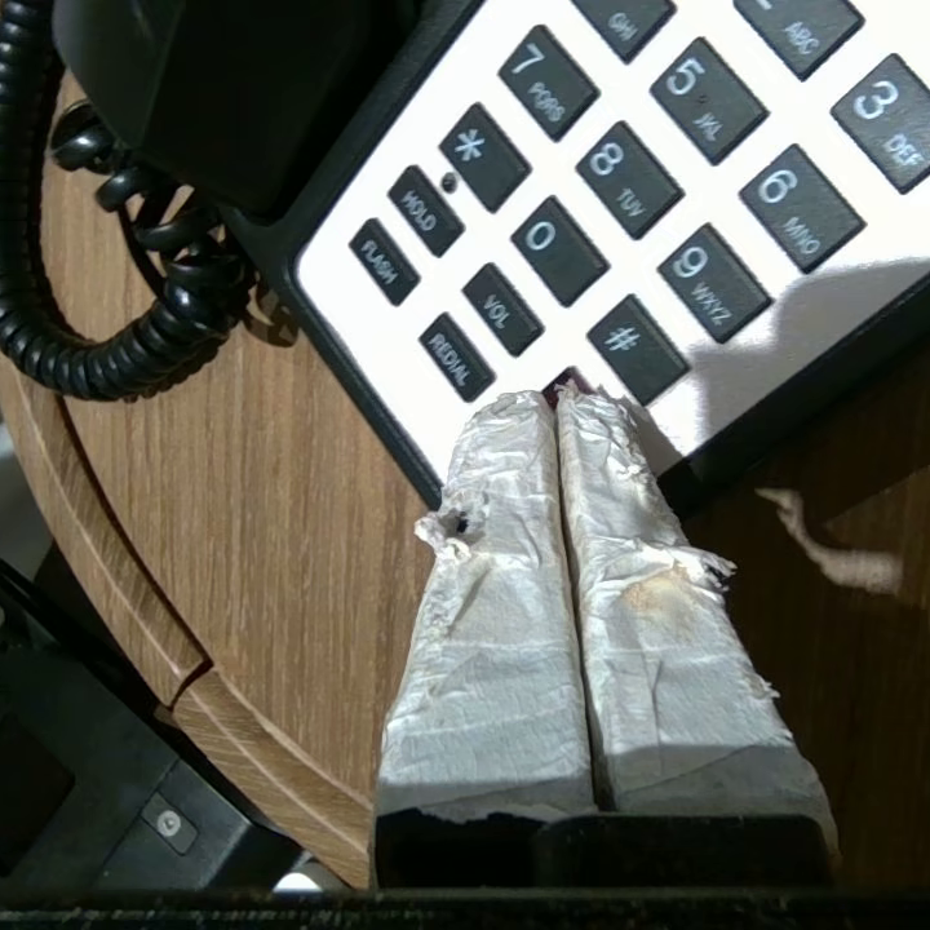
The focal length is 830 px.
Depth of the keypad @ <621, 172> from the viewer?
4.9 inches.
If you measured the keypad @ <621, 172> with a tape, what would you get along its longest side?
I'd put the keypad @ <621, 172> at 0.6 inches.
